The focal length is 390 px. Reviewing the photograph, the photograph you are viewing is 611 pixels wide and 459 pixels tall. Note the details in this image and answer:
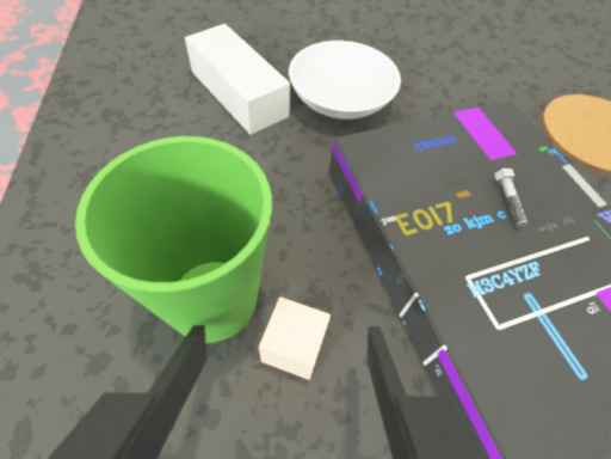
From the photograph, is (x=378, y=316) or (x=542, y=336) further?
(x=378, y=316)

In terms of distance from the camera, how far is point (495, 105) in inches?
10.73

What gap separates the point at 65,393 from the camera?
18.7 cm

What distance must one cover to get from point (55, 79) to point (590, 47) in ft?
1.578

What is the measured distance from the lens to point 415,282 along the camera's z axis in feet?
0.639

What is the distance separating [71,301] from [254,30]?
28.1cm

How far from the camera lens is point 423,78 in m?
0.335

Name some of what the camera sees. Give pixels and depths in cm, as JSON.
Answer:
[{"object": "coaster", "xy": [580, 129], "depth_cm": 30.3}, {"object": "bolt", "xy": [510, 195], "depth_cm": 22.0}, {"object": "cube", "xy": [294, 337], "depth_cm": 18.1}, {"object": "book", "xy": [492, 275], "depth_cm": 19.9}, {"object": "cup", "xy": [180, 231], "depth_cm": 19.6}, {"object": "bowl", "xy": [344, 79], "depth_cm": 32.2}]

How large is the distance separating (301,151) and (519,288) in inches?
6.47

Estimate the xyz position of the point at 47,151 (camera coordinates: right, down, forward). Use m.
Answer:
(-0.179, -0.054, 0.268)

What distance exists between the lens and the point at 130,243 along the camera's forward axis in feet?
0.554

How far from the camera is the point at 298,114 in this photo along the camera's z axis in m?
0.302

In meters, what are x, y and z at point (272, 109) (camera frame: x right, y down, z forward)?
(-0.024, -0.087, 0.283)

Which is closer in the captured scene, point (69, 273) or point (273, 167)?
point (69, 273)

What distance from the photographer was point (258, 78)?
0.276 metres

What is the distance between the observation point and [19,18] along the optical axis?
1906 millimetres

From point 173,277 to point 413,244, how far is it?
130 millimetres
